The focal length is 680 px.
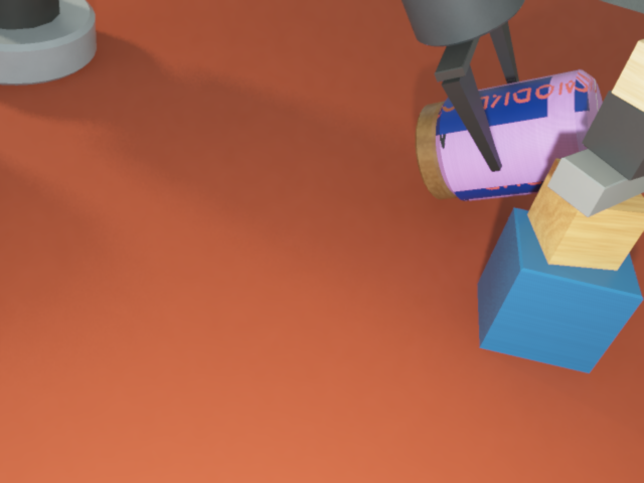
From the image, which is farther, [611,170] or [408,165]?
[408,165]

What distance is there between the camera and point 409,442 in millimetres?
363

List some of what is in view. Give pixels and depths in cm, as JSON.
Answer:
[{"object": "block", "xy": [550, 302], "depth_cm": 38.6}, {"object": "jar", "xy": [516, 132], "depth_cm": 42.4}, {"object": "cube", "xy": [583, 232], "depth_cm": 36.6}]

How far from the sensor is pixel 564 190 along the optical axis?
1.156ft

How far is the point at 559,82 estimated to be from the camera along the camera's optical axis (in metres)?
0.421

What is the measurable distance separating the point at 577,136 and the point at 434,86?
0.892 ft

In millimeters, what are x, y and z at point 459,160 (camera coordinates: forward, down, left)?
(446, -53, -90)

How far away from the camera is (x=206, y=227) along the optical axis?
45.6 cm

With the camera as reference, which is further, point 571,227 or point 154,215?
point 154,215

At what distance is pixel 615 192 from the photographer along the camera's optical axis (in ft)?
1.134

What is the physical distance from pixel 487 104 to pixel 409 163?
0.123 m

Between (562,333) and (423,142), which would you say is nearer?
(562,333)

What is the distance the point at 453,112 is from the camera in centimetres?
45.1

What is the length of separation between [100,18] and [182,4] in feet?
0.295

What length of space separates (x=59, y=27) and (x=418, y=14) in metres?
0.308

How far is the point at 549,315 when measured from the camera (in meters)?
0.393

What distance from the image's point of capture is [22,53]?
518 millimetres

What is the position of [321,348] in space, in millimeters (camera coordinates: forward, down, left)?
(398, 62, 0)
